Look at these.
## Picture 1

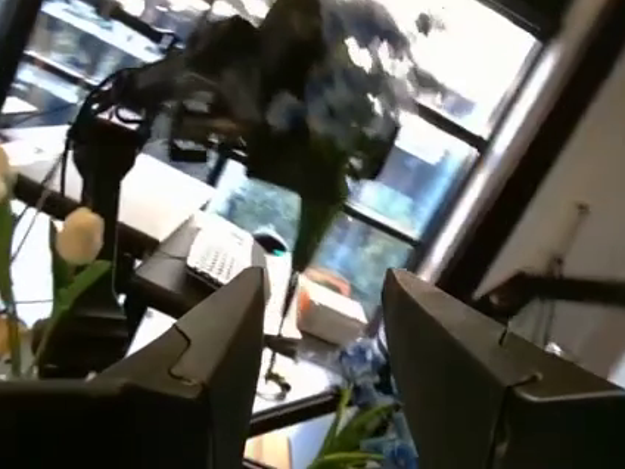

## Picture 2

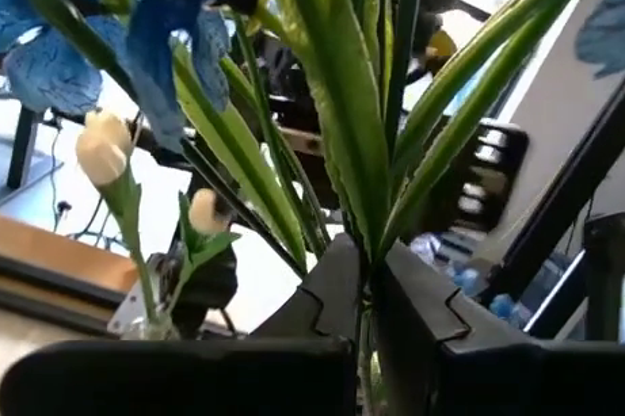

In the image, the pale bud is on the left.
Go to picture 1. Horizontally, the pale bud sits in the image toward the left.
